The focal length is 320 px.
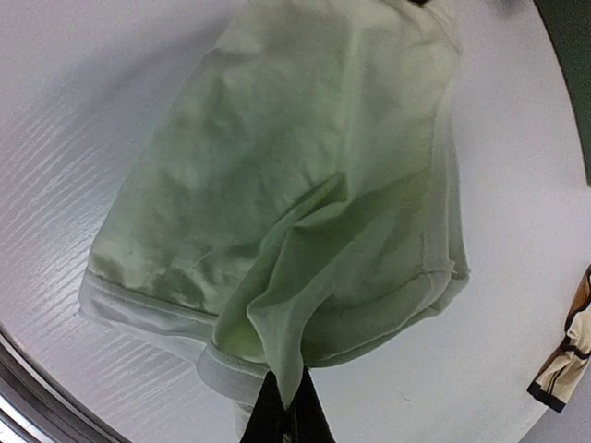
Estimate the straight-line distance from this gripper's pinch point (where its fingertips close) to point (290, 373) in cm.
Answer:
1.3

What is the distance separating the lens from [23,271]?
10.3 centimetres

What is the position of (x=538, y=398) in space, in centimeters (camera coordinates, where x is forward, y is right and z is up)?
(27.1, 31.6, -22.3)

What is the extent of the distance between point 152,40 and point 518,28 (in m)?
0.24

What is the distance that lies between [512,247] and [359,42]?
179mm

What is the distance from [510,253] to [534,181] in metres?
0.06

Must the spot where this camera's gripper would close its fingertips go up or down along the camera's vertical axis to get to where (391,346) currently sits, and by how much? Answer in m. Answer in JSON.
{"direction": "down", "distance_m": 0.021}

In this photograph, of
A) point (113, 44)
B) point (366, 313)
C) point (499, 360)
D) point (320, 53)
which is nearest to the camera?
point (113, 44)

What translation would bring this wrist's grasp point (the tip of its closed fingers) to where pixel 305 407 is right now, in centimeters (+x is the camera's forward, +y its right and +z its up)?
(-2.3, 0.5, 0.5)

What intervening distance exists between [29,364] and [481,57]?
0.30 meters

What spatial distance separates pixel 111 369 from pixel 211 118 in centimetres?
12.3

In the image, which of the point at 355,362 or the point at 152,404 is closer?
the point at 152,404

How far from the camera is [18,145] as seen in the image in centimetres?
9.3

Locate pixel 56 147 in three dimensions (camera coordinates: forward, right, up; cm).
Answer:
(9.9, -9.1, 2.9)

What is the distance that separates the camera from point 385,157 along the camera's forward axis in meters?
0.14

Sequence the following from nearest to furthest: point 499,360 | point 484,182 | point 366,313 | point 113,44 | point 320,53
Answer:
1. point 113,44
2. point 320,53
3. point 366,313
4. point 484,182
5. point 499,360

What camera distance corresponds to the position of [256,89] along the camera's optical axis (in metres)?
0.12

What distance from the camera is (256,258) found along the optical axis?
0.13m

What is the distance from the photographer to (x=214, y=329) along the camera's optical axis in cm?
12.9

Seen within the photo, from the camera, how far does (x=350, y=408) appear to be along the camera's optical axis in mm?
174

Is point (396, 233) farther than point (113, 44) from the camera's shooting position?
Yes

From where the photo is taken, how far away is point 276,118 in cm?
12.1

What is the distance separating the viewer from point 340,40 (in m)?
0.12

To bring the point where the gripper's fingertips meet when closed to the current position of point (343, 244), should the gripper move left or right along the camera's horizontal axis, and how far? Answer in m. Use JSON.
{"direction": "right", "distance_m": 0.024}

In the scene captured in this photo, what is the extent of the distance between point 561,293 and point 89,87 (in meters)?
0.42

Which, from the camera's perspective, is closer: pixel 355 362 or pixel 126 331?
pixel 126 331

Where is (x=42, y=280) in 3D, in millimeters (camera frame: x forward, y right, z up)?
(106, -106, -25)
